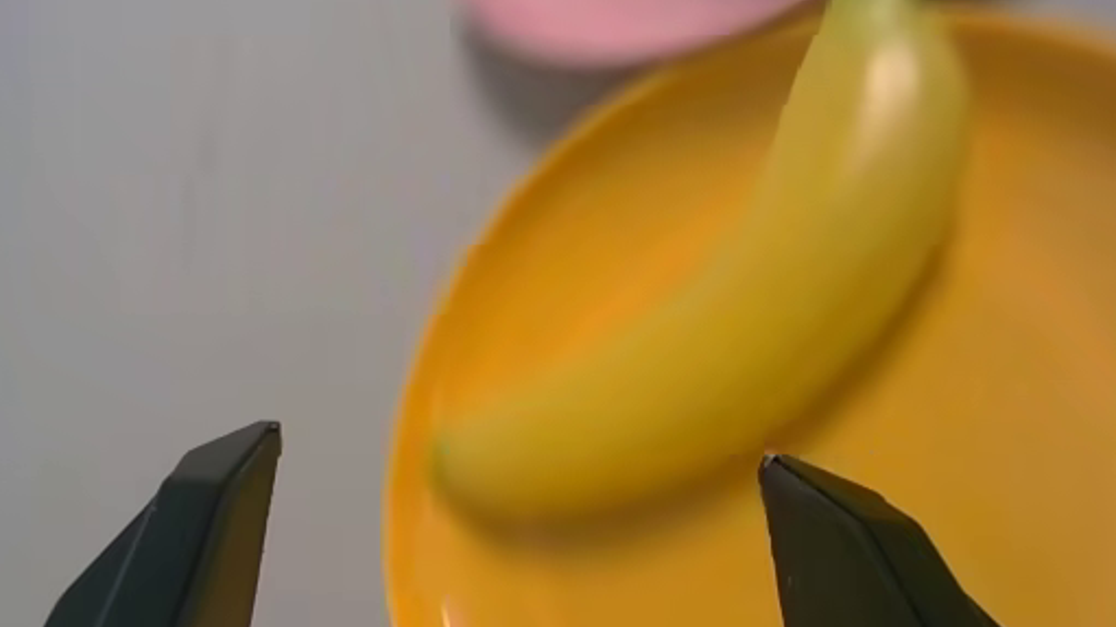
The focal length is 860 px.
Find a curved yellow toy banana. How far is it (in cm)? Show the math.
Pixel: (616, 440)
Opposite edges: (554, 518), (941, 25)
Size in pixels = sqrt((941 - 554)**2 + (518 - 25)**2) = 627 px
Physical size ~ 12.3 cm
Distance from the camera = focal length * physical size / size in pixels = 860 * 12.3 / 627 = 16.9 cm
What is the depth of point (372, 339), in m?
0.273
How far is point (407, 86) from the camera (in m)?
0.274
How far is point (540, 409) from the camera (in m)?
0.196
